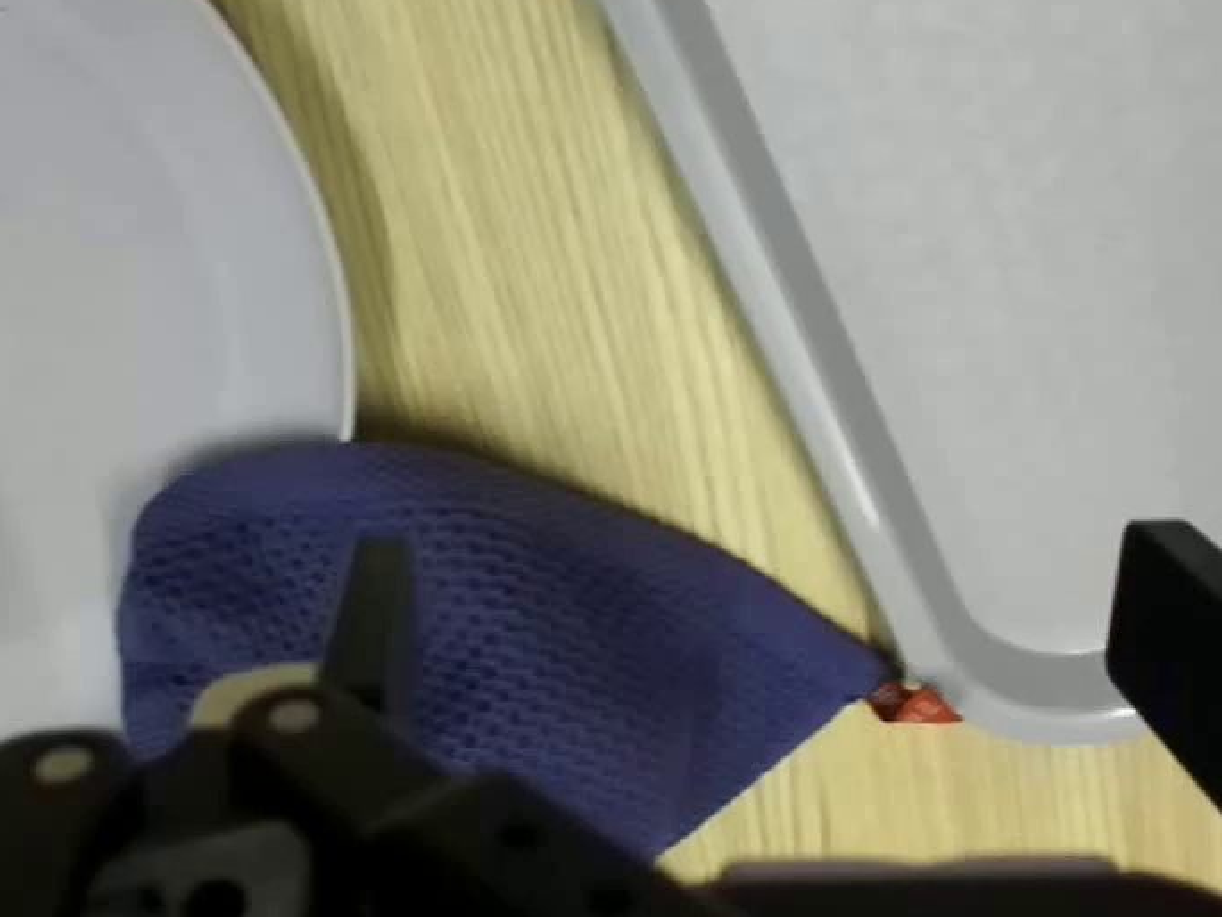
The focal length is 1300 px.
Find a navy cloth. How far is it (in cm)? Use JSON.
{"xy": [630, 673], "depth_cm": 31.9}
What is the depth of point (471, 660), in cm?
30.2
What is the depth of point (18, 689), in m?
0.36
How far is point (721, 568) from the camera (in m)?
0.35
